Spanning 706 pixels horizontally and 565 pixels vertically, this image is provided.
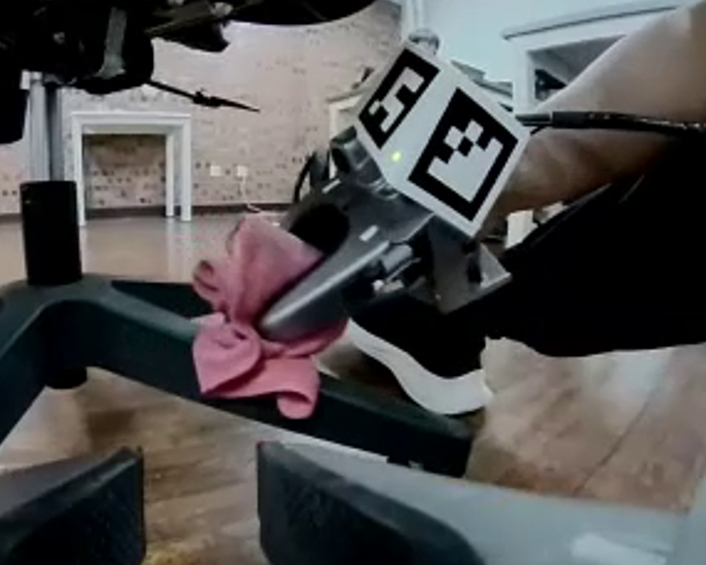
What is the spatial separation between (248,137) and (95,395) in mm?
3226

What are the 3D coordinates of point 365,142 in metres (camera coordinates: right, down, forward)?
(0.010, -0.080, 0.219)

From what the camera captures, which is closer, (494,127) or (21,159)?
(494,127)

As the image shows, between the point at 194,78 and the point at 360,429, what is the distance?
131.45 inches

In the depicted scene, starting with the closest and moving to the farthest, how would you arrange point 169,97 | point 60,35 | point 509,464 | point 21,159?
point 60,35 → point 509,464 → point 21,159 → point 169,97

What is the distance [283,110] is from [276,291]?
11.697ft

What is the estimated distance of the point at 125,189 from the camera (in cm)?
255.4

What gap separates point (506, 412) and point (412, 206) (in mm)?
372

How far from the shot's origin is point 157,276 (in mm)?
947

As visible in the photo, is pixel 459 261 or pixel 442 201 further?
pixel 459 261

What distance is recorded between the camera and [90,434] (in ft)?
0.977

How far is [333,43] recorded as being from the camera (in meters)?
3.626

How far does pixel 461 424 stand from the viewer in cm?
27.3

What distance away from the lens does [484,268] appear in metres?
0.292

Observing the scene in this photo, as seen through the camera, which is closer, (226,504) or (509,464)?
(226,504)

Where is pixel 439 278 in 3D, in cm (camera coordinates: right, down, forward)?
(5.6, -0.2, 25.7)

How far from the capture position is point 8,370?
16.1cm

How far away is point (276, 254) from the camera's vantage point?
0.241 meters

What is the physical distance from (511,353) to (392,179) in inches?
22.91

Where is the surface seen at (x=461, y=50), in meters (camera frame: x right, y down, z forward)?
(1.211, -2.206, 3.559)

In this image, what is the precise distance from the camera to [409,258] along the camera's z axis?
9.35 inches

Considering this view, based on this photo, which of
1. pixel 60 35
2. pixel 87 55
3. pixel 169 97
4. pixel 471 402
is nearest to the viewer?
pixel 60 35

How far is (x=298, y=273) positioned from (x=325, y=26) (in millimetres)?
4213
